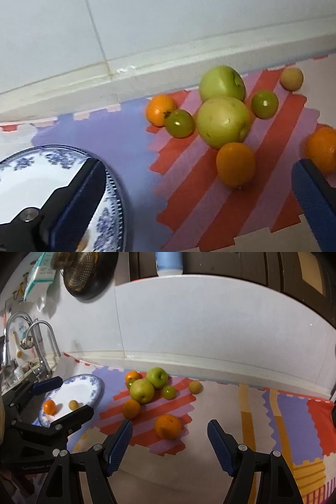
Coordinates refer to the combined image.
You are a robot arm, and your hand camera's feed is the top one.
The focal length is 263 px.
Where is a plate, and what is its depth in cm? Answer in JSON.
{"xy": [1, 189], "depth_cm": 21.6}
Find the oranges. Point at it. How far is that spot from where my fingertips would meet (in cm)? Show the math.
Where the fingertips would meet: pixel (197, 159), depth ≈ 13.1 cm
Oranges: pixel (236, 163), depth ≈ 19.8 cm
Forward = object depth - fingertip depth = 19.8 - 13.1 = 6.7 cm
Right of the fingertips ≈ 3.0 cm
Down from the fingertips ≈ 2.2 cm
Distance = √(forward² + right² + down²) = √(6.7² + 3.0² + 2.2²) = 7.7 cm
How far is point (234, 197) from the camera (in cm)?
20.0
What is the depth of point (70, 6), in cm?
25.0
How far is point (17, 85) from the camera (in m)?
0.282
